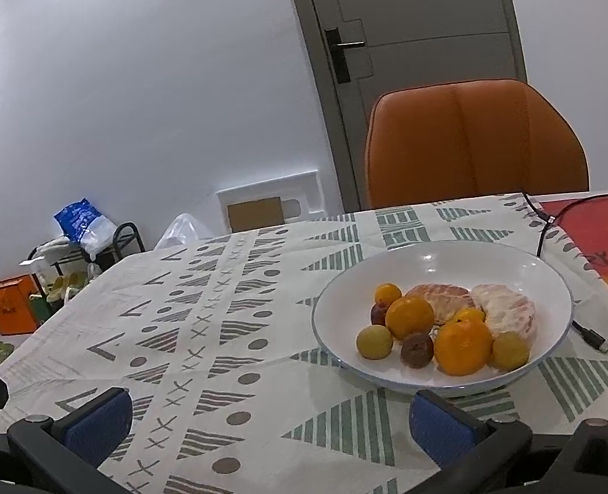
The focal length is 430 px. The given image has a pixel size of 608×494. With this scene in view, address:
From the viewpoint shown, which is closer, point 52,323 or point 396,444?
point 396,444

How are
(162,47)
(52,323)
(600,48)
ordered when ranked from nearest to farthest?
1. (52,323)
2. (600,48)
3. (162,47)

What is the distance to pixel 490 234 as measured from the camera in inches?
19.15

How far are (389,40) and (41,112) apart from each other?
5.563 ft

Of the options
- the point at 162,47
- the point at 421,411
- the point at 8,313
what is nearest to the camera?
the point at 421,411

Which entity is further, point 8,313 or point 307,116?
point 8,313

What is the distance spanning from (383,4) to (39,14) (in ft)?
5.33

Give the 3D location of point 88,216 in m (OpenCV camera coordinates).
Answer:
(-1.049, -0.169, 1.947)

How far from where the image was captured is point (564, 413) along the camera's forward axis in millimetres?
229

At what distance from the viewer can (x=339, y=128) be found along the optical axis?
176.4cm

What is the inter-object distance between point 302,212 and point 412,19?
0.96 m

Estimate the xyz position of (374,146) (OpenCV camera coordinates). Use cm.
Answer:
(13.6, -19.3, 80.8)

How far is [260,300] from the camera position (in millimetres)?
455

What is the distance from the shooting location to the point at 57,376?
0.40 metres

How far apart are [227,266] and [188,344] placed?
17.9 centimetres

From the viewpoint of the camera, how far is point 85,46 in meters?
1.71

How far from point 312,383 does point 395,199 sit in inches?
21.28

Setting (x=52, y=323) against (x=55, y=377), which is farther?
(x=52, y=323)

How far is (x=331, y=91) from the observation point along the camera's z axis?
170.9 cm

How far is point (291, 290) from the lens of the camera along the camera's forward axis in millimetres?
463

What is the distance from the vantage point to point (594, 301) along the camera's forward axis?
309 mm

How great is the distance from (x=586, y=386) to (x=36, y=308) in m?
2.52

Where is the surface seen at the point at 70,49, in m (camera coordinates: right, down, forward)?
(-1.095, -0.989, 1.722)
